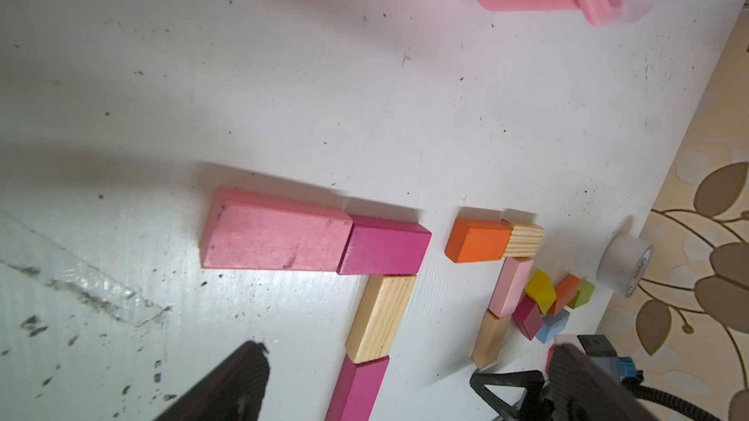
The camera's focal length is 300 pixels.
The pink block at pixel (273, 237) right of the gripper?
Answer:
No
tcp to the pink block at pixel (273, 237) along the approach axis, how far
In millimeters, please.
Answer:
45
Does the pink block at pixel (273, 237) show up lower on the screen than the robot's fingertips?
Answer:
No
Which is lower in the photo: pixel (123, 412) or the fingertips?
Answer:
Pixel (123, 412)
